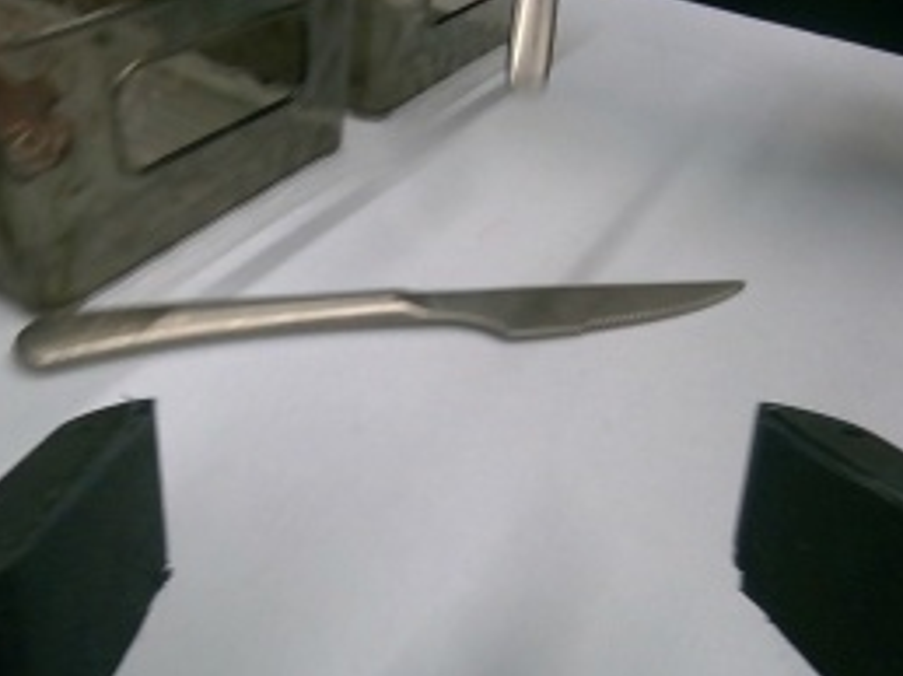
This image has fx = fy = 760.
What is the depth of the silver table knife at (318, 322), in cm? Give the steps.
True span ~ 22.7 cm
Endpoints: (14, 342), (734, 296)
Span in the image = sqrt((734 - 14)**2 + (342 - 296)**2) = 721 px
Distance from the camera = focal length * true span / span in the image = 760 * 22.7 / 721 = 23.9 cm
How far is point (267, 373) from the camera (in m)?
0.21
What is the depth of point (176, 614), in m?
0.16
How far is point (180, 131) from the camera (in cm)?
29.6
